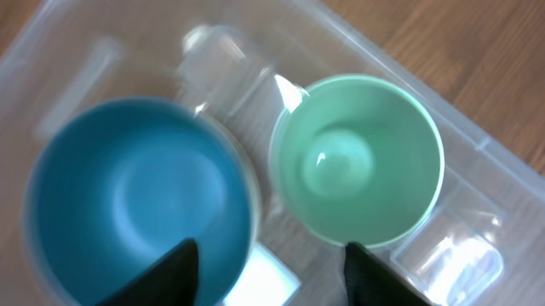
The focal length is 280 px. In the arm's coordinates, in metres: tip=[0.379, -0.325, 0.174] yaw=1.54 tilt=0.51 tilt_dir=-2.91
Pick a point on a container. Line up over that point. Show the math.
Container: at (226, 55)
Where the gripper would land: (298, 194)
Gap right in the picture ≈ -0.075 m
Gap up in the picture ≈ 0.141 m
Picture right, in the arm's axes = (cos(yaw), sin(yaw)) = (cos(1.54), sin(1.54)) = (0.031, 1.000)
Picture up, in the arm's axes = (-sin(yaw), cos(yaw)) = (-1.000, 0.031)
Move = gap right * picture right + gap up * picture up = -0.075 * (0.031, 1.000) + 0.141 * (-1.000, 0.031) = (-0.143, -0.071) m
Goal = tip + move = (0.379, -0.325) + (-0.143, -0.071) = (0.236, -0.396) m
Length of the move = sqrt((-0.143)^2 + (-0.071)^2) = 0.160 m
Already lined up (within 0.02 m)? 0.160 >= 0.02, so no
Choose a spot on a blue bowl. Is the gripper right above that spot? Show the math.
Blue bowl: at (142, 179)
Where the gripper would land: (298, 194)
Gap right in the picture ≈ -0.142 m
Gap up in the picture ≈ 0.014 m
Picture right, in the arm's axes = (cos(yaw), sin(yaw)) = (cos(1.54), sin(1.54)) = (0.031, 1.000)
Picture up, in the arm's axes = (-sin(yaw), cos(yaw)) = (-1.000, 0.031)
Move = gap right * picture right + gap up * picture up = -0.142 * (0.031, 1.000) + 0.014 * (-1.000, 0.031) = (-0.018, -0.142) m
Goal = tip + move = (0.379, -0.325) + (-0.018, -0.142) = (0.361, -0.467) m
Length of the move = sqrt((-0.018)^2 + (-0.142)^2) = 0.143 m
Lined up (within 0.02 m)? 0.143 >= 0.02, so no
